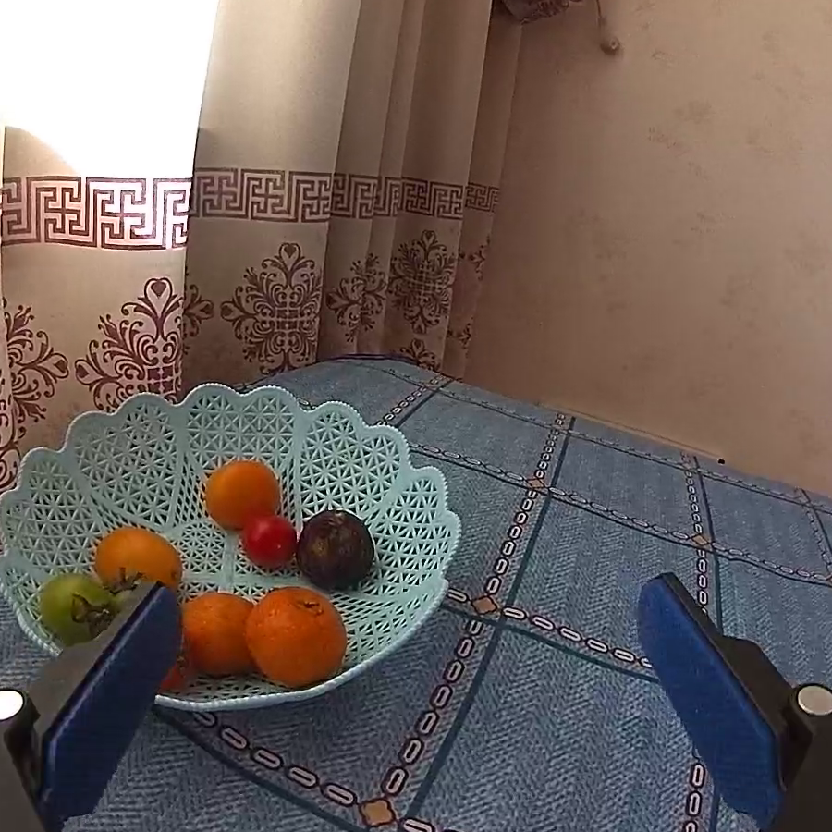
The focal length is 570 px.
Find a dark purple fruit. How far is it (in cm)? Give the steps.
Pixel: (334, 550)
Opposite edges: (328, 510), (341, 588)
Size in pixels = sqrt((341 - 328)^2 + (588 - 510)^2) = 79 px
Real size ≈ 3.9 cm
Depth = focal length * real size / size in pixels = 570 * 3.9 / 79 = 28.1 cm
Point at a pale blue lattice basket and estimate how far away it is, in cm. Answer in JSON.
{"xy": [139, 462], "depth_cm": 30.2}
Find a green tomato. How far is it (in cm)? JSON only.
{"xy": [78, 604], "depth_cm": 17.7}
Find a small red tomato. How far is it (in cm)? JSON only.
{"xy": [267, 537], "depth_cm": 27.1}
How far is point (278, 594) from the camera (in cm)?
20.4
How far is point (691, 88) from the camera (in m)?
0.841
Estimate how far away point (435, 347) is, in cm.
83.0
